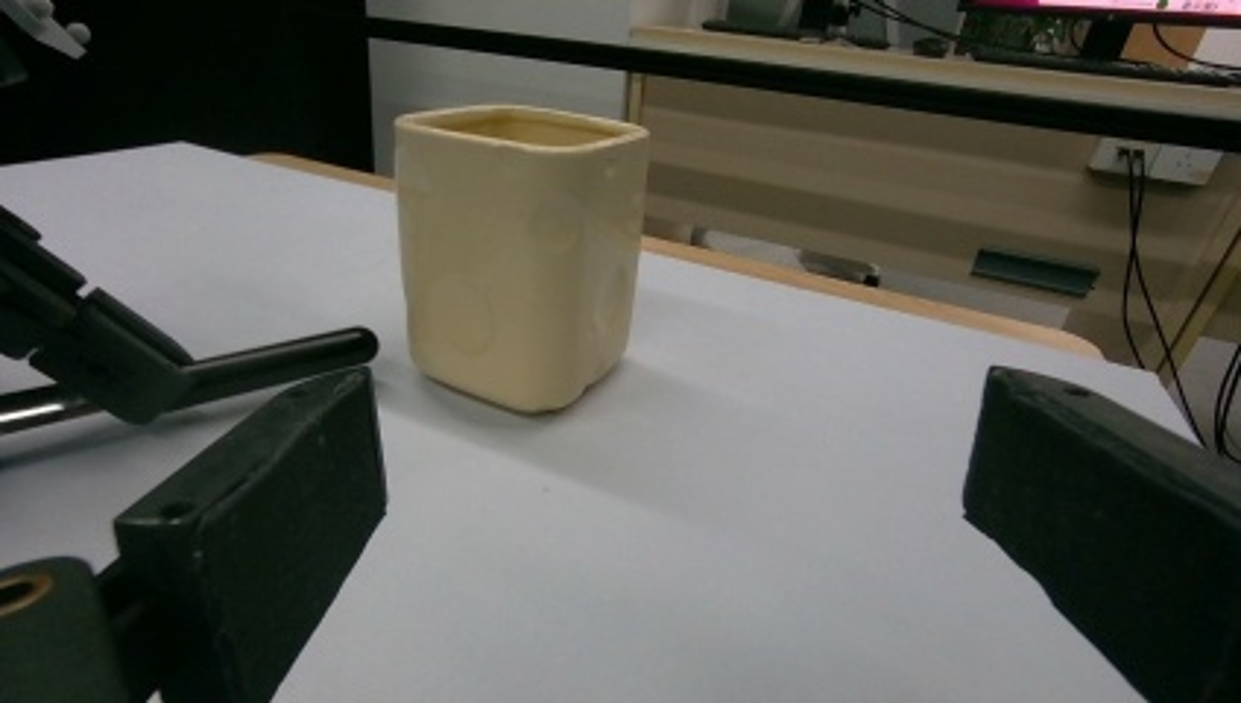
(1) Suppose you list the objects from nearest to farthest relative to the camera. Is the monitor listed earlier than the cup?
Solution: no
(2) Of the cup and the monitor, how many sit further left in the photo than the monitor: none or one?
Solution: one
(3) To move the monitor off the picture by the shortest route, should it be slid right or left?
Solution: right
(4) Would the monitor take up less of the picture if it were relocated to the cup's position?
Solution: no
